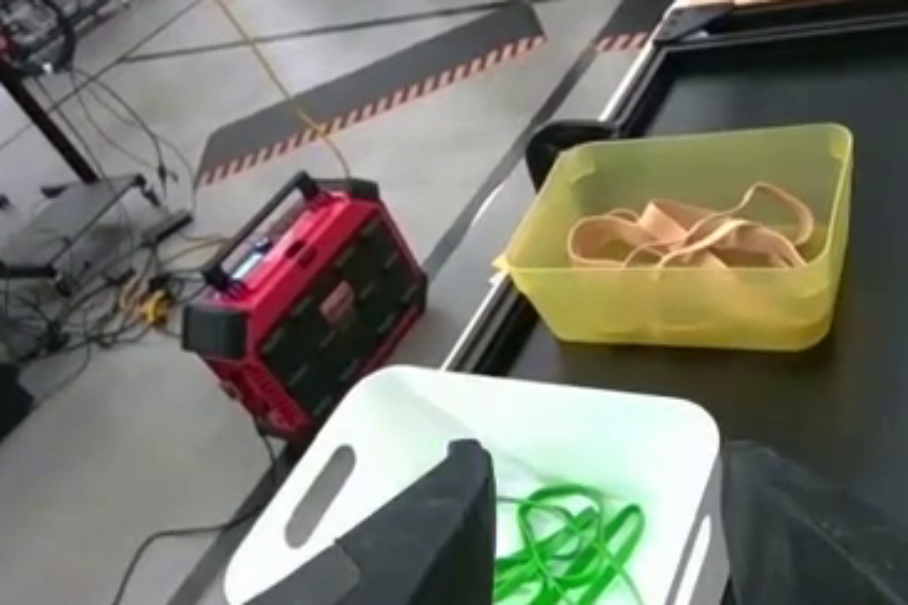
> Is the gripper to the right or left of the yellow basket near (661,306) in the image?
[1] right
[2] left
[2] left
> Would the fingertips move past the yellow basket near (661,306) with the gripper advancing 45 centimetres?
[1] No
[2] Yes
[2] Yes
